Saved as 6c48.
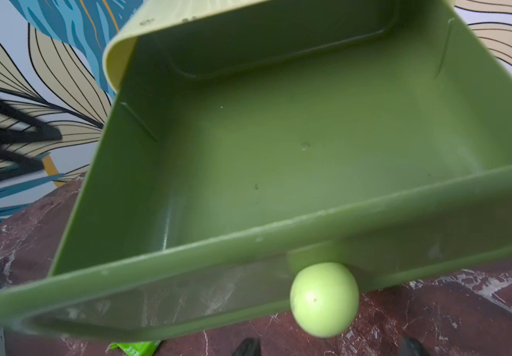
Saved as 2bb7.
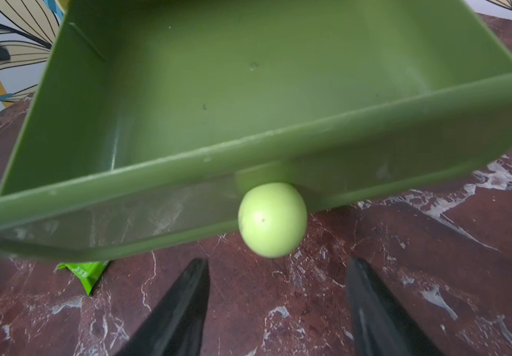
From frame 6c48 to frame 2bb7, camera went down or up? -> down
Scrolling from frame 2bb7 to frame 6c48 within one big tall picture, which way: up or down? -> up
